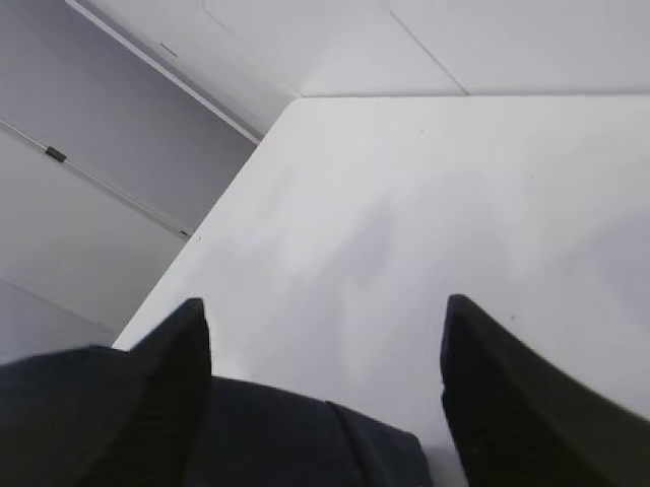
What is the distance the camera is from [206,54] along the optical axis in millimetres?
792

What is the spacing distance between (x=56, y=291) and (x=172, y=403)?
4.466 feet

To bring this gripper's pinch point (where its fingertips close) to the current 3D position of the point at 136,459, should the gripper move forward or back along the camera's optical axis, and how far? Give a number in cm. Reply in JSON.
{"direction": "back", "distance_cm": 4.5}

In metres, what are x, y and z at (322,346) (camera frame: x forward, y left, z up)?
(0.363, 0.003, -0.089)

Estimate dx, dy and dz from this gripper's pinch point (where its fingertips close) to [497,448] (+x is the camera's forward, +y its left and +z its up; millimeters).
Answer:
(-35, -30, -13)

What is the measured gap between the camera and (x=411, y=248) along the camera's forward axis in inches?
13.29

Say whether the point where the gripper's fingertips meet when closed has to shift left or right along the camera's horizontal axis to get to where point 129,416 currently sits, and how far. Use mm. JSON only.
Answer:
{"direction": "left", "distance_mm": 28}

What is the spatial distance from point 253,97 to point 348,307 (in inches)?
23.08

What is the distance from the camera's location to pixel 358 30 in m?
0.417

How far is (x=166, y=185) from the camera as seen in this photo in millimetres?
1324

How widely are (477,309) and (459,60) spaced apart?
0.968 feet

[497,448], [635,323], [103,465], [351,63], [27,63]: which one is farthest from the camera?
[27,63]

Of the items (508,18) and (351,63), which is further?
(351,63)

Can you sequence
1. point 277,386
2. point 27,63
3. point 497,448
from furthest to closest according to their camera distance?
point 27,63 → point 277,386 → point 497,448

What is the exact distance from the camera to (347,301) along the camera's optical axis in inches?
14.49

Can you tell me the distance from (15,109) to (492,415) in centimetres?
132.1

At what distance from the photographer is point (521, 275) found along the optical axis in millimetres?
252

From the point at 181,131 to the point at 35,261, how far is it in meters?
0.481

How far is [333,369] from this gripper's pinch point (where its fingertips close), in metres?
0.227

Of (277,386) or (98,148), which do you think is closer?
(277,386)

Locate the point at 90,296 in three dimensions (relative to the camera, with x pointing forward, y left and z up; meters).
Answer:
(1.310, 0.616, -0.188)

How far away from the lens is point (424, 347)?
0.282 meters

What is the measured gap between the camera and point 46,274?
125.8cm

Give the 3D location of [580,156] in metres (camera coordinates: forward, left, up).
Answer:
(0.263, -0.132, 0.036)

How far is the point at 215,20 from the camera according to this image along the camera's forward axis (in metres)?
0.621

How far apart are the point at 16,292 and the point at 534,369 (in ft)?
4.631
